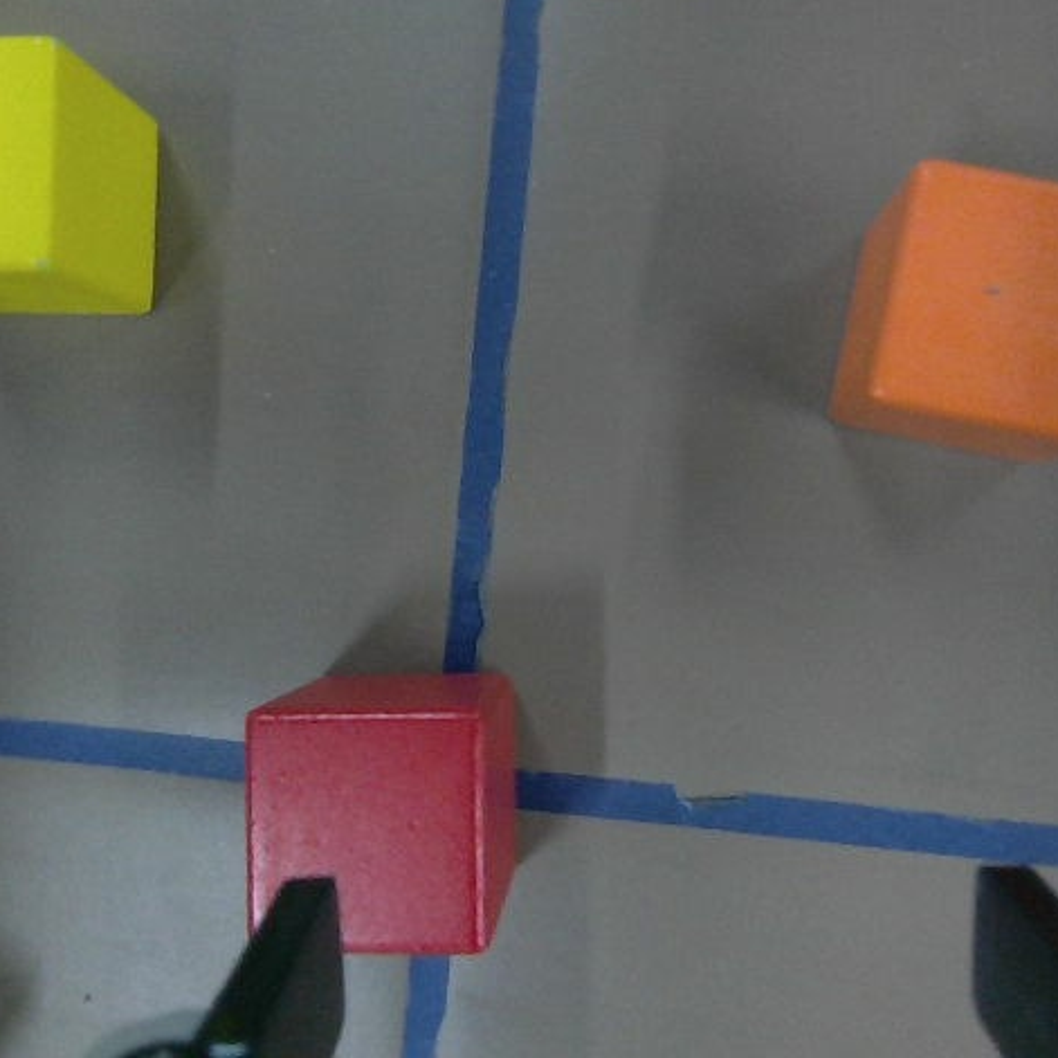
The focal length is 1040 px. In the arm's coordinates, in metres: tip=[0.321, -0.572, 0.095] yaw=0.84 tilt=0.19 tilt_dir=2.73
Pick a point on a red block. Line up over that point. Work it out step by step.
Red block: at (380, 776)
Spot straight below the gripper: (648, 783)
Gap right in the picture ≈ -0.053 m
Gap up in the picture ≈ 0.011 m
Picture right, in the arm's axes = (cos(yaw), sin(yaw)) = (cos(0.84), sin(0.84)) = (0.667, 0.745)
Picture up, in the arm's axes = (-sin(yaw), cos(yaw)) = (-0.745, 0.667)
Move = gap right × picture right + gap up × picture up = -0.053 × (0.667, 0.745) + 0.011 × (-0.745, 0.667) = (-0.044, -0.032) m
Target = tip + move = (0.321, -0.572) + (-0.044, -0.032) = (0.277, -0.604) m
Distance to move = √((-0.044)² + (-0.032)²) = 0.054 m
Lined up before the move (within 0.02 m)? 0.054 ≥ 0.02, so no
